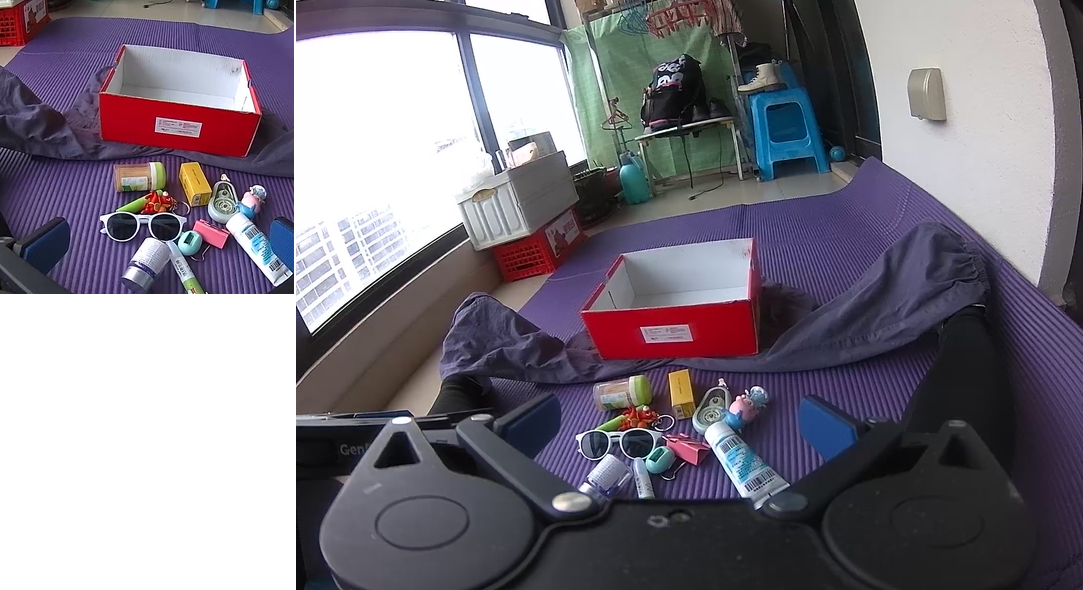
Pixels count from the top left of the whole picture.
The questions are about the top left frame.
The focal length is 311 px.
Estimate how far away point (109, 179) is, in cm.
51.7
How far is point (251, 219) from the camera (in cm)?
48.0
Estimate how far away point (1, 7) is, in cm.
87.1
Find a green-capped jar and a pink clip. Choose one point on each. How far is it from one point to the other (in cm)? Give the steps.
Green-capped jar: pixel (139, 177), depth ≈ 47.7 cm
Pink clip: pixel (211, 233), depth ≈ 42.9 cm
Gap across the image ≈ 13.1 cm
Depth gap = 47.7 - 42.9 = 4.8 cm
Distance = √(gap across the image² + depth gap²) = √(13.1² + 4.8²) = 14.0 cm
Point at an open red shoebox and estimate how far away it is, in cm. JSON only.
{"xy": [178, 122], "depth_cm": 54.0}
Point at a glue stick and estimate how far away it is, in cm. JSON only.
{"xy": [189, 273], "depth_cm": 37.5}
